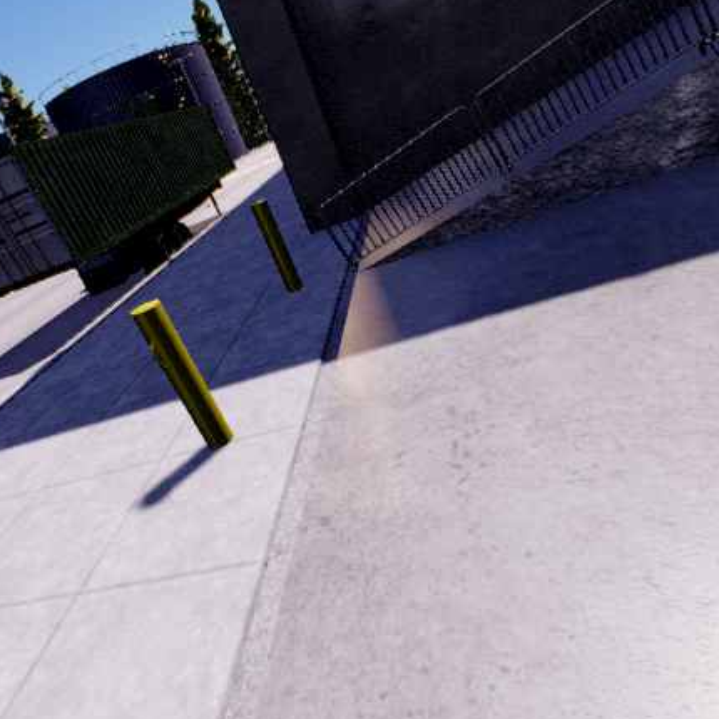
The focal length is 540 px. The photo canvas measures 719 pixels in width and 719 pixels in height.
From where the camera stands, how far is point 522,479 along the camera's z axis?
2789 millimetres

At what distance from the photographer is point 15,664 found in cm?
277

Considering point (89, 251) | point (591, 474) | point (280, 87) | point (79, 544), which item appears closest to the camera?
point (591, 474)

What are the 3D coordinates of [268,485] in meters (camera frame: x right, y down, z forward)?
(-0.59, 0.81, 3.40)

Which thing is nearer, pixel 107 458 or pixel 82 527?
pixel 82 527

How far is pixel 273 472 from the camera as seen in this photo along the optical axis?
3.51 m

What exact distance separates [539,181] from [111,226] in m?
9.42

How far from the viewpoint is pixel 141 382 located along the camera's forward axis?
5.96 metres

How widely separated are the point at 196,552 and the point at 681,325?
10.7 feet

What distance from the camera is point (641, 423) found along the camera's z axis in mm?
2852

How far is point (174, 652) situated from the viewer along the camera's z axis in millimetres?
2497

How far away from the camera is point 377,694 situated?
6.79ft

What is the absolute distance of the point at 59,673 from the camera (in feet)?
8.60

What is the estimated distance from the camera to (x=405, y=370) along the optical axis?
417 cm

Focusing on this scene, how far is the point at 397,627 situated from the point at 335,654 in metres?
0.29

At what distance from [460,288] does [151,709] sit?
409cm

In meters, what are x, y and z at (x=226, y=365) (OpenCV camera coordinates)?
(-1.39, 0.06, 5.48)

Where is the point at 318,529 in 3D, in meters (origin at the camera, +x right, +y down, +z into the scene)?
(-0.24, 0.94, 2.96)

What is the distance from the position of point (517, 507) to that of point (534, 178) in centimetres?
452

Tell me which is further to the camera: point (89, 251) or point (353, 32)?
point (89, 251)

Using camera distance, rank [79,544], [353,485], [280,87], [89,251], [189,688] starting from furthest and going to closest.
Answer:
1. [89,251]
2. [280,87]
3. [79,544]
4. [353,485]
5. [189,688]

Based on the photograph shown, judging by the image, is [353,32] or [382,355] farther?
[353,32]

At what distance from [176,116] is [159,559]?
16343 millimetres
